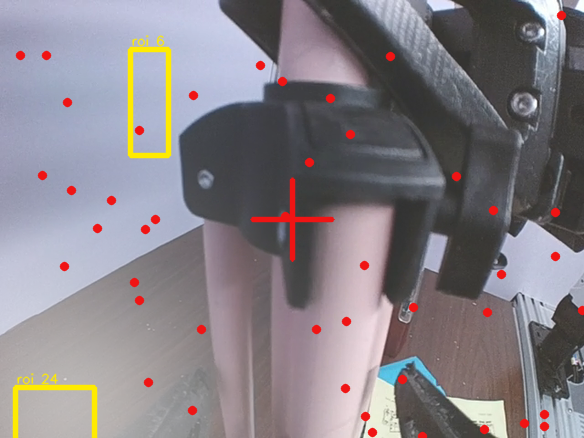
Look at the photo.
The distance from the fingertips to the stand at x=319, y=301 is 2.3 inches.
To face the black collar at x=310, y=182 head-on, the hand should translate 0.0 inches right and 2.9 inches up.
